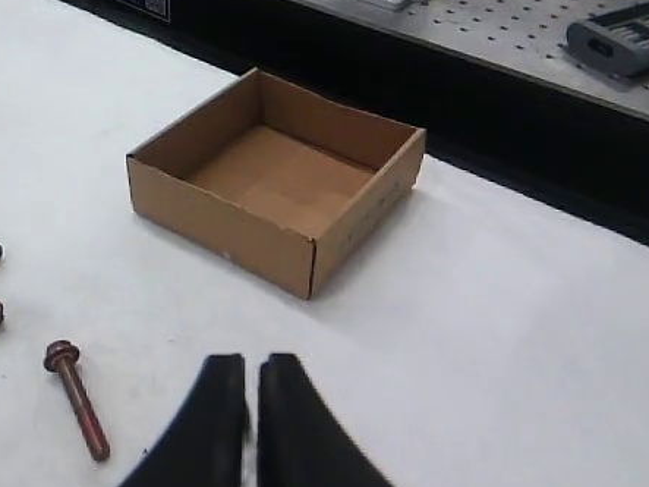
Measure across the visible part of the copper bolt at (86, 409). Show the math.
Physical size ≈ 6.9 cm
Opposite edges: (54, 344), (109, 454)
Size in pixels = √((109 - 54)² + (454 - 344)²) = 123 px
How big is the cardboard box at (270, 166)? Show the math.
Physical size ≈ 15.8 cm
Opposite edges: (181, 120), (379, 222)
Size in pixels = √((379 - 181)² + (222 - 120)²) = 223 px
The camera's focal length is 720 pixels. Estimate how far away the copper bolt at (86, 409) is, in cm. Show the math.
Depth = focal length · physical size / size in pixels = 720 · 6.9 / 123 = 40.4 cm
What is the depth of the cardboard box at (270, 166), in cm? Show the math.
Depth = focal length · physical size / size in pixels = 720 · 15.8 / 223 = 51.0 cm
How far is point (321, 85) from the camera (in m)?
0.682
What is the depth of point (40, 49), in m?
0.682
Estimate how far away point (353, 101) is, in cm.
66.7
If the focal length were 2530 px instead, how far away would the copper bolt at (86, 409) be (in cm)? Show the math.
Depth = focal length · physical size / size in pixels = 2530 · 6.9 / 123 = 141.9 cm
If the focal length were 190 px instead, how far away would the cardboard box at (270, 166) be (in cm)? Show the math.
Depth = focal length · physical size / size in pixels = 190 · 15.8 / 223 = 13.5 cm
